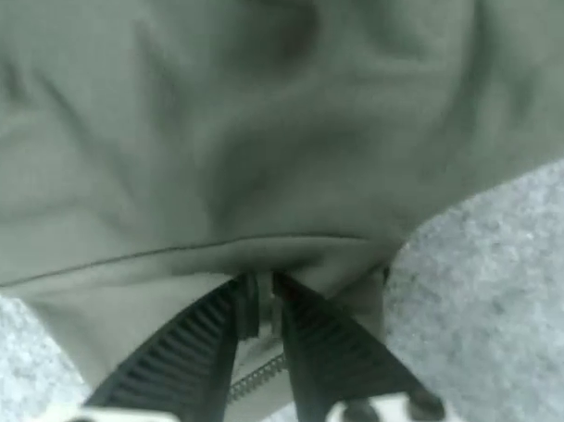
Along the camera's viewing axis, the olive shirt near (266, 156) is 5.0 inches out.
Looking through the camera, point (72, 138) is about 5.2 inches away.
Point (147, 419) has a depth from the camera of 2.9 inches.
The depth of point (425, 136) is 4.7 inches.
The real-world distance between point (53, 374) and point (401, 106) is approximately 6.1 inches.
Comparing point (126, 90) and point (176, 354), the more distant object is point (126, 90).
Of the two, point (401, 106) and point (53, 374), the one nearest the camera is point (401, 106).
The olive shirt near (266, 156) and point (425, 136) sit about 1.8 inches from each other.
